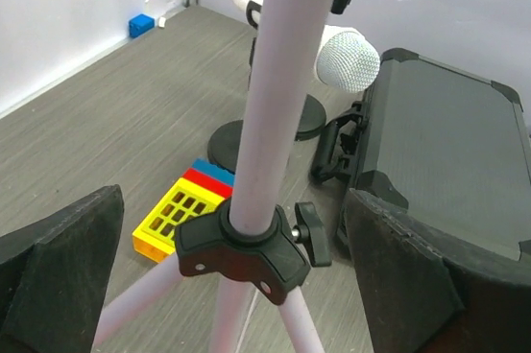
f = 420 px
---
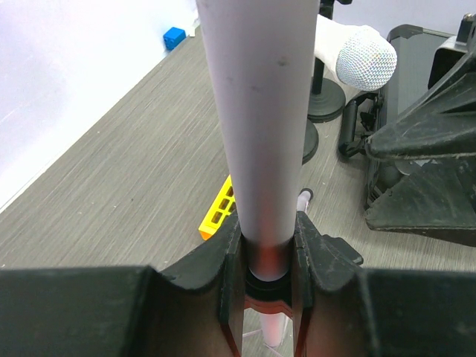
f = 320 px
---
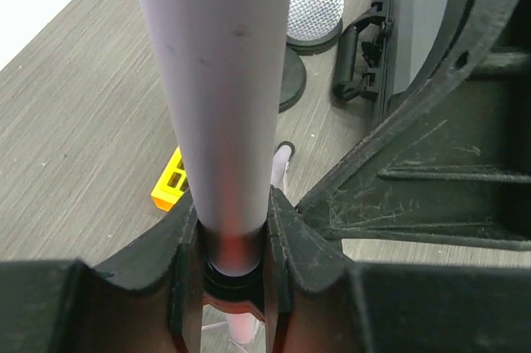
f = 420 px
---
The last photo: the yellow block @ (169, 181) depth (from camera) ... 42.6 cm
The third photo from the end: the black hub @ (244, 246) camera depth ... 18.1 cm
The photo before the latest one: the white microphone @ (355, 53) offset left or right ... 6.9 cm right
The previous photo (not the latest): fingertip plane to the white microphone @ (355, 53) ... 15.6 cm
